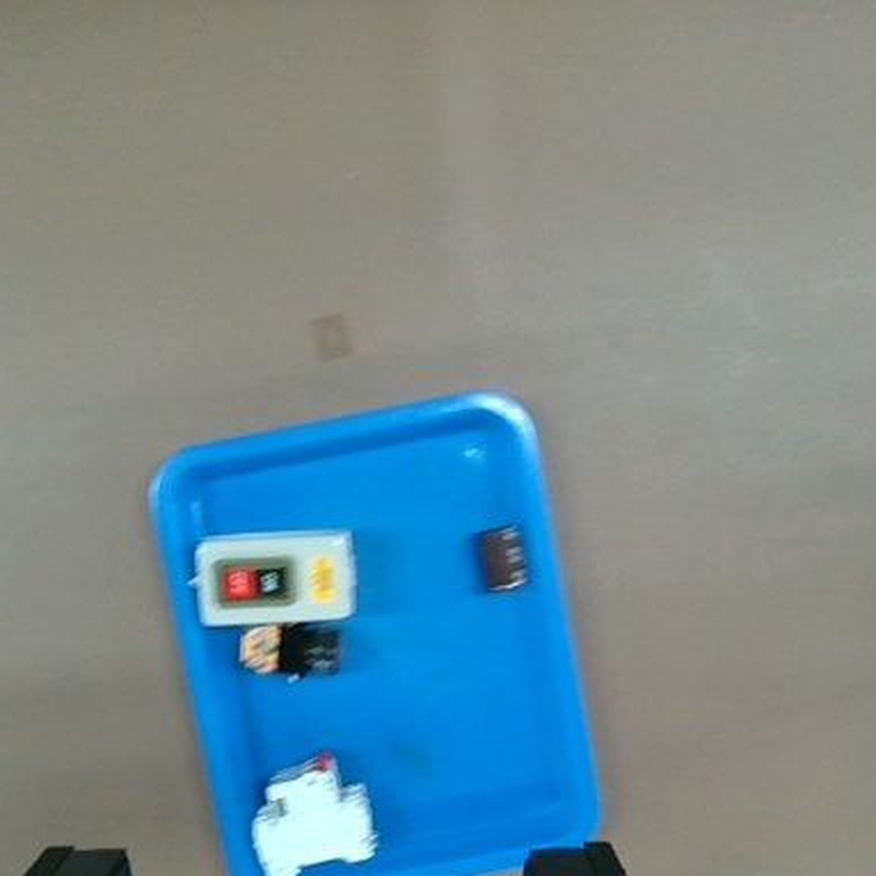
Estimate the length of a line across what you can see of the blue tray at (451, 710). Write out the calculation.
Physical size ≈ 26.3 cm
Opposite edges: (190, 688), (565, 616)
Size in pixels = √((565 - 190)² + (688 - 616)²) = 382 px
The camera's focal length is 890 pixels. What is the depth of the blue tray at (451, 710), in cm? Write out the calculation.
Distance from the camera = focal length × physical size / size in pixels = 890 × 26.3 / 382 = 61.3 cm
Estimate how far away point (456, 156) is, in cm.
61.1
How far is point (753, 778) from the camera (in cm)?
64.8
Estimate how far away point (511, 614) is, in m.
0.64
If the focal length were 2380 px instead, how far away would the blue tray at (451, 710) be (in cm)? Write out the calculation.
Distance from the camera = focal length × physical size / size in pixels = 2380 × 26.3 / 382 = 163.9 cm
